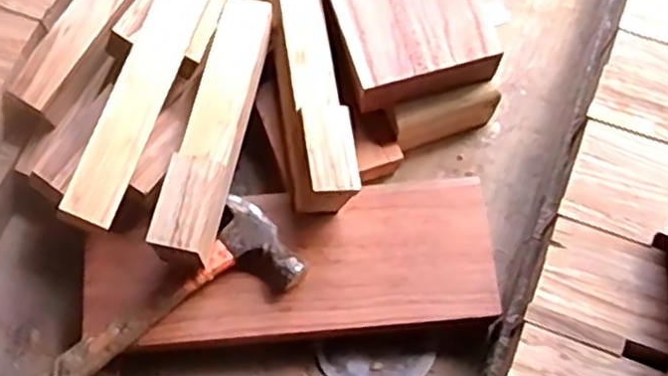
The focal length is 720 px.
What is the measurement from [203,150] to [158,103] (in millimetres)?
58

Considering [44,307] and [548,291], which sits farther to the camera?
[44,307]

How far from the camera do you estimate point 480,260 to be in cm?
66.0

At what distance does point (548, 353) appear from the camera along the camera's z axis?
58.5cm

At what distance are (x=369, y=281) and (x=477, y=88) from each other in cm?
21.5

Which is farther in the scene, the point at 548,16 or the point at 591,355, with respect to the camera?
the point at 548,16

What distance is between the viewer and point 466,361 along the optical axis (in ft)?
2.20

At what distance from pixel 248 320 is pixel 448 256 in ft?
0.63

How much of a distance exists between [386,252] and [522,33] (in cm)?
30.9

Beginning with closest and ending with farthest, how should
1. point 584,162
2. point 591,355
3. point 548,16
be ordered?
point 591,355 → point 584,162 → point 548,16

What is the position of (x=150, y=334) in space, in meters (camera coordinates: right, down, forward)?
(-0.165, 0.132, 0.633)

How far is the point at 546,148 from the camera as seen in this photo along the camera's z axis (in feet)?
2.44

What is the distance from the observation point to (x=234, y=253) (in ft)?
2.11

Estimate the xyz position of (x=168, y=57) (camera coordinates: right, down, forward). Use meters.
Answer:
(-0.147, -0.115, 0.640)

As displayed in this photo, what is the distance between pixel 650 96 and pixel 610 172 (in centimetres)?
8.3

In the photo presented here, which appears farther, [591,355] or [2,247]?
[2,247]

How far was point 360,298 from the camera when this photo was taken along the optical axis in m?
0.65

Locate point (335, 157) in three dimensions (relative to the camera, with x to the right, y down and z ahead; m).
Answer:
(0.001, -0.026, 0.633)

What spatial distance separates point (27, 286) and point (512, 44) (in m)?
0.57

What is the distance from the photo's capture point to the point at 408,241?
666 mm

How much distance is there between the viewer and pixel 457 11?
0.69 metres

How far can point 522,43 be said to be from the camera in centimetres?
80.1

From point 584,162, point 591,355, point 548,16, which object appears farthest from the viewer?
point 548,16
